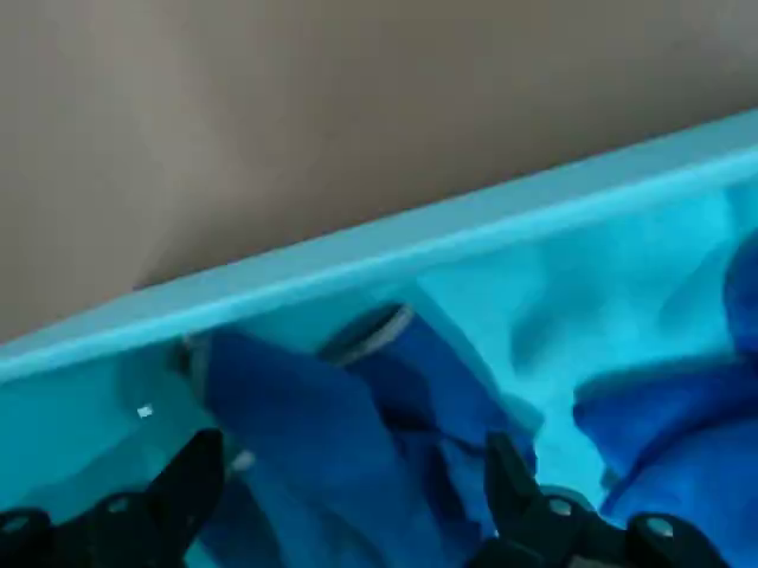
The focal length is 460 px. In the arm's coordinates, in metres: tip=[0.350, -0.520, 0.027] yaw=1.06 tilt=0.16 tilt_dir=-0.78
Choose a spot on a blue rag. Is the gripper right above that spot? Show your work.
Blue rag: at (367, 440)
Spot straight below the gripper: (356, 439)
Offset right in the image ≈ 0.003 m
Offset up in the image ≈ 0.002 m
Image right, in the arm's axes = (cos(yaw), sin(yaw)) = (cos(1.06), sin(1.06)) = (0.489, 0.872)
Image up, in the arm's axes = (-sin(yaw), cos(yaw)) = (-0.872, 0.489)
Move = offset right × image right + offset up × image up = 0.003 × (0.489, 0.872) + 0.002 × (-0.872, 0.489) = (0.000, 0.004) m
Target = tip + move = (0.350, -0.520) + (0.000, 0.004) = (0.350, -0.516) m
Distance to move = √(0.000² + 0.004²) = 0.004 m
Lined up (within 0.02 m)? 0.004 < 0.02, so yes
